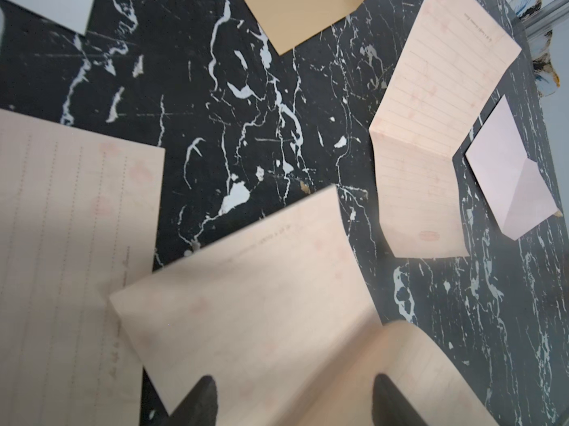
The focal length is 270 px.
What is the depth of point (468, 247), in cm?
29.4
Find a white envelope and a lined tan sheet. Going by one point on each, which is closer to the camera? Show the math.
White envelope: at (510, 180), depth ≈ 39.7 cm
Lined tan sheet: at (38, 195), depth ≈ 10.3 cm
Comparison: 10.3 < 39.7
Closer to the camera: lined tan sheet
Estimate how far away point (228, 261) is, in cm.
14.2
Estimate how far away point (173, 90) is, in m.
0.139
